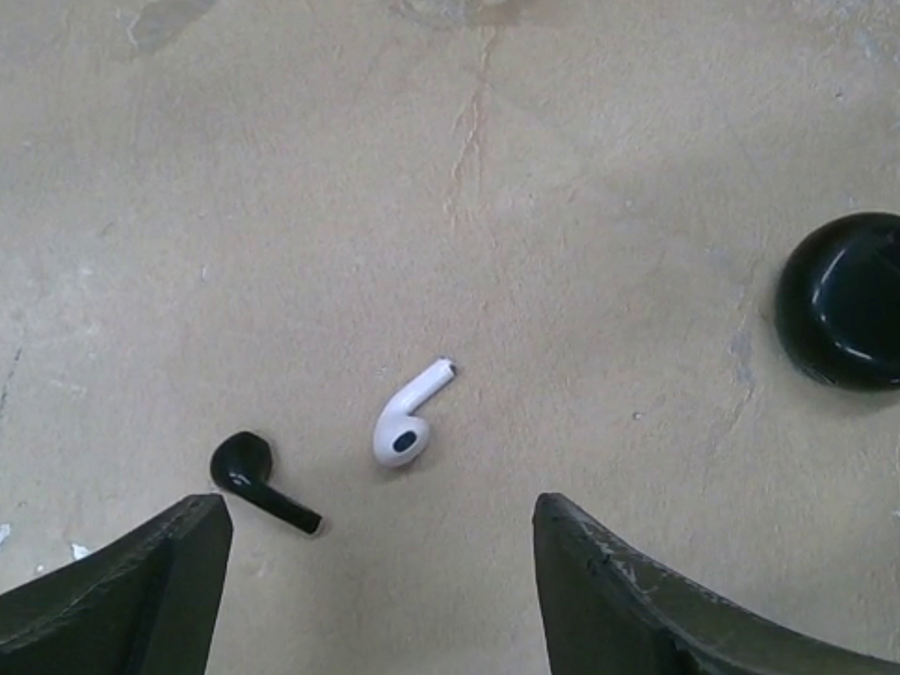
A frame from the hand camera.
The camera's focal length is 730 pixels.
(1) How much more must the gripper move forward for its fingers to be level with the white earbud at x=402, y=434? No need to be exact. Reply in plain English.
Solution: Estimated 0.03 metres.
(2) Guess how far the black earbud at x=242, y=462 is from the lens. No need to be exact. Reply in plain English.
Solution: Maybe 0.18 metres.
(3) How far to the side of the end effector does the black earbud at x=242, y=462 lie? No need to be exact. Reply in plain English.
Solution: It comes to 0.03 metres left.
